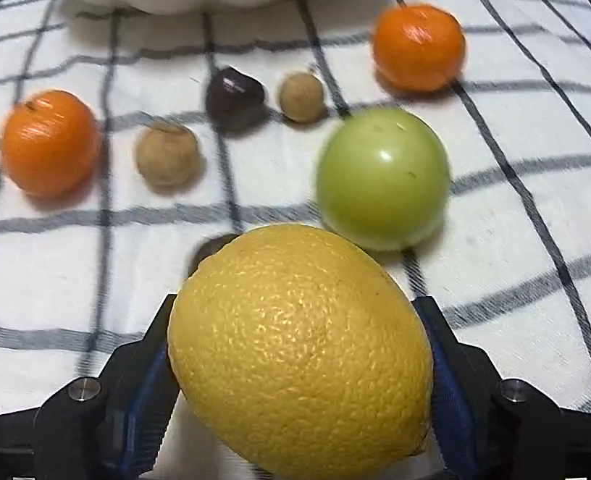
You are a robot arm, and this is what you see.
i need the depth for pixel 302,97 Around 18.5cm.
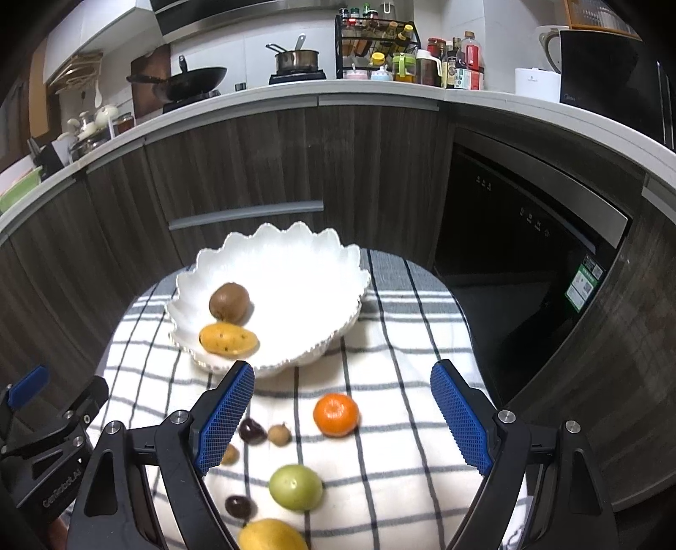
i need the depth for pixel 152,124 Around 52.5cm.
